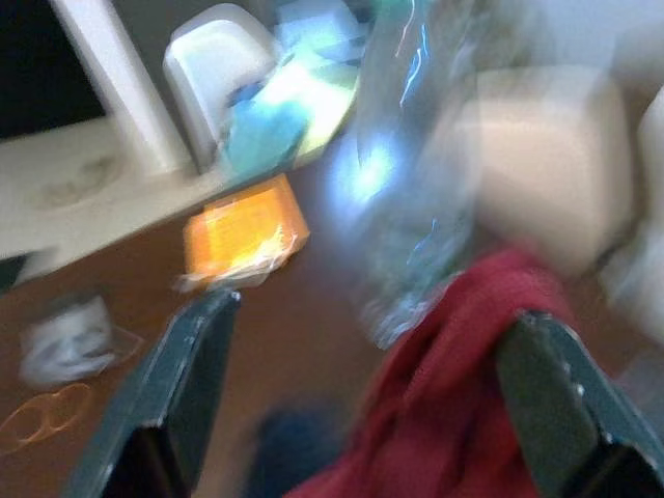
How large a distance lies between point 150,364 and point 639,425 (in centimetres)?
8.1

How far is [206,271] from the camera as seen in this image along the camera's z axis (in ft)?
1.669

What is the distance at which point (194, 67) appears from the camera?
39.77 inches

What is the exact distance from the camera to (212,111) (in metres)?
1.039

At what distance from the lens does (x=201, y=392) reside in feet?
0.267

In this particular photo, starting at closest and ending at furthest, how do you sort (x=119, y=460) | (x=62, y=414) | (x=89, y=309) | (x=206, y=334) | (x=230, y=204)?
(x=119, y=460) → (x=206, y=334) → (x=62, y=414) → (x=89, y=309) → (x=230, y=204)

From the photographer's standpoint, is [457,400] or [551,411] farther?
[457,400]

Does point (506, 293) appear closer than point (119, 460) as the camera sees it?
No

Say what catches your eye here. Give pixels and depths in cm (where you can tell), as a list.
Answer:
- orange packet (243, 222): 56.1 cm
- red cloth (455, 414)

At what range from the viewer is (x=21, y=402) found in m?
0.431

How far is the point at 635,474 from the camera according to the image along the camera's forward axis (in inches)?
2.59

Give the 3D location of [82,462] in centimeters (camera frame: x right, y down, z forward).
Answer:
(-3.6, 3.0, 6.0)

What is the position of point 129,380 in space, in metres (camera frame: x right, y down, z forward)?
(-0.035, 0.022, 0.072)

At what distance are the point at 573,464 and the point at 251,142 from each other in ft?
3.270

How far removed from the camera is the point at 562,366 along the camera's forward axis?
7.8cm

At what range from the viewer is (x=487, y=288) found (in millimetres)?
93

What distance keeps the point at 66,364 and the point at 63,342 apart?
3.2 centimetres
